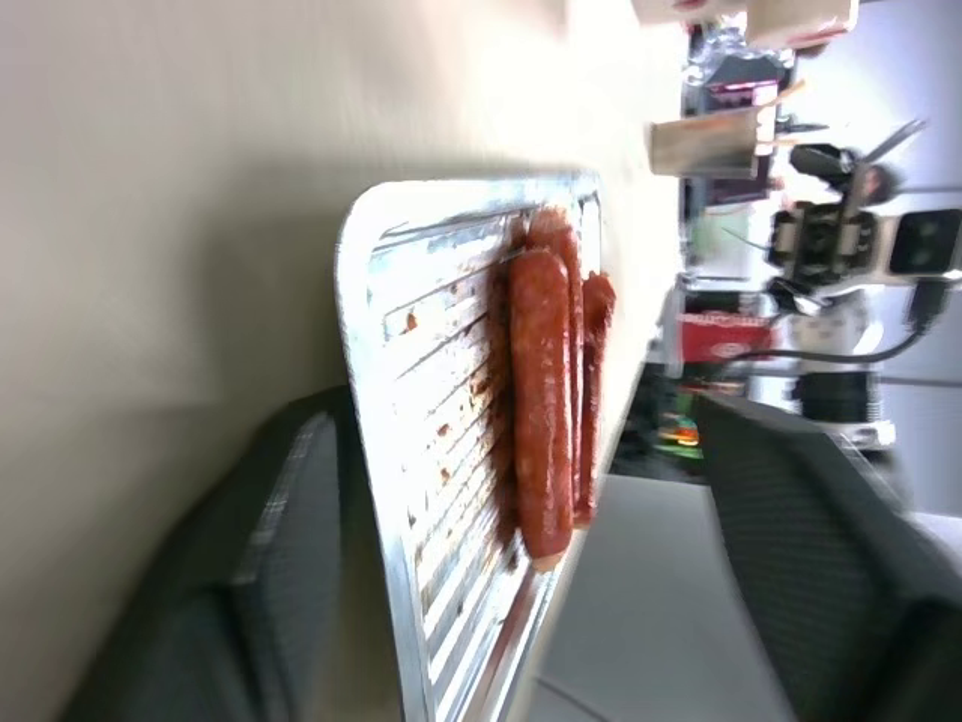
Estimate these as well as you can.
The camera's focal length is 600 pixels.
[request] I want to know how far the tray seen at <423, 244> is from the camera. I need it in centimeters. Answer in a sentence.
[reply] The tray seen at <423, 244> is at a depth of 12.0 cm.
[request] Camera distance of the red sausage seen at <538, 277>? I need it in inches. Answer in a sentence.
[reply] In camera coordinates, the red sausage seen at <538, 277> has a depth of 6.1 in.
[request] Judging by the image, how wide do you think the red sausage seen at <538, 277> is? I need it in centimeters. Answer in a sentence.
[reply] Width-wise, the red sausage seen at <538, 277> comes in at 1.5 cm.
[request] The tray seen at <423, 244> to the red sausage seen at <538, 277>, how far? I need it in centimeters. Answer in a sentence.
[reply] The tray seen at <423, 244> and the red sausage seen at <538, 277> sit about 4.3 cm from each other.
